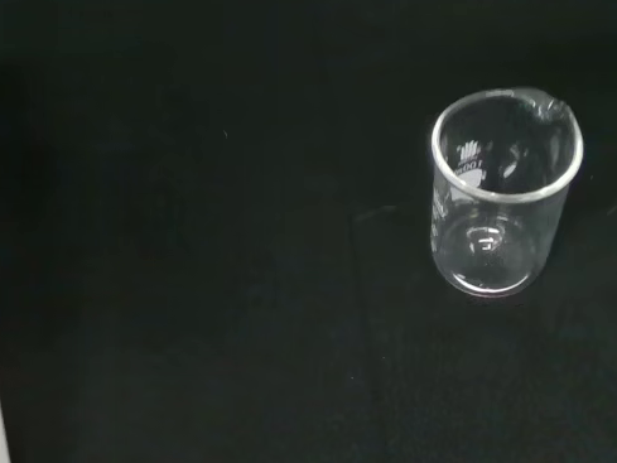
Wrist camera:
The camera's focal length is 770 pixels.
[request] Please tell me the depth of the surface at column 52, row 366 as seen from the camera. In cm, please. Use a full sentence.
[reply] The camera sees the surface at column 52, row 366 at a depth of 33.3 centimetres.
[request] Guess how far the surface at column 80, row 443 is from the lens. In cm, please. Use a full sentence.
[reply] Along the camera's viewing axis, the surface at column 80, row 443 is 31.3 centimetres out.
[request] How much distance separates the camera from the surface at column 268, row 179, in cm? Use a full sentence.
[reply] The surface at column 268, row 179 lies at roughly 37.8 centimetres from the camera.
